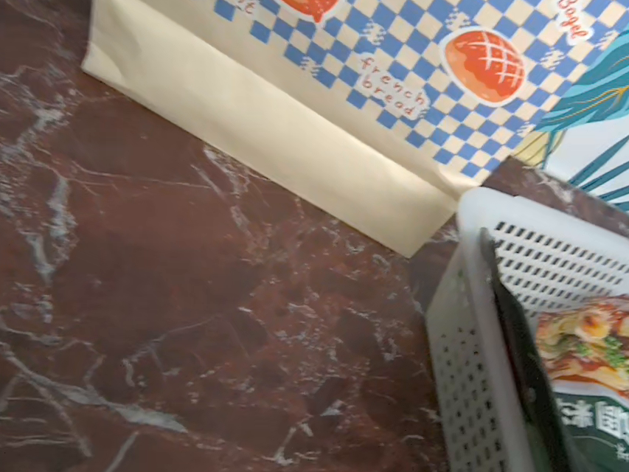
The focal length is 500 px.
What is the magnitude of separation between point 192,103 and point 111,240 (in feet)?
0.36

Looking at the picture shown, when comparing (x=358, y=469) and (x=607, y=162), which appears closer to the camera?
(x=358, y=469)

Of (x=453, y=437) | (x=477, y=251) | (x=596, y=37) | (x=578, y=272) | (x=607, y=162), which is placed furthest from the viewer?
(x=607, y=162)

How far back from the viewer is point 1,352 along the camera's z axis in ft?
0.88

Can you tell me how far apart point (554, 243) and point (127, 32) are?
0.34m

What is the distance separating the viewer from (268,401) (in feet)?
1.00

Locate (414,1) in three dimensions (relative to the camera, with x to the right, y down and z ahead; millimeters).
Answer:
(56, -120, 261)

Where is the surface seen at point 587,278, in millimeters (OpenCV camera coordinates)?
(238, 35, 397)

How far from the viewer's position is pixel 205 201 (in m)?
0.37

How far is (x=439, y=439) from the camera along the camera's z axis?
0.34 meters

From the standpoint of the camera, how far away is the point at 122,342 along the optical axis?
292 mm

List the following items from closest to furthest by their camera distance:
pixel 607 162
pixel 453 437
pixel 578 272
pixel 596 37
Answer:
pixel 596 37 → pixel 453 437 → pixel 578 272 → pixel 607 162

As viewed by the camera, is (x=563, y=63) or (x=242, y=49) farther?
(x=242, y=49)

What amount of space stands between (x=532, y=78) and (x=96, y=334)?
278 mm

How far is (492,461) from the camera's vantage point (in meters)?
0.27

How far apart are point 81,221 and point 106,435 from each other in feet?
0.39

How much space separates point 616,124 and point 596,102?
0.05m

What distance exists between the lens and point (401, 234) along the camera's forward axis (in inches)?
15.80

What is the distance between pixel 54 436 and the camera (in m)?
0.26

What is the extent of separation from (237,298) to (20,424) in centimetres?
12.2

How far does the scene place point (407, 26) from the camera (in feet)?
0.90

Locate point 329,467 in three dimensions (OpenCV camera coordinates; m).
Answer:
(0.011, 0.127, 0.298)

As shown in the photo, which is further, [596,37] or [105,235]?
[105,235]
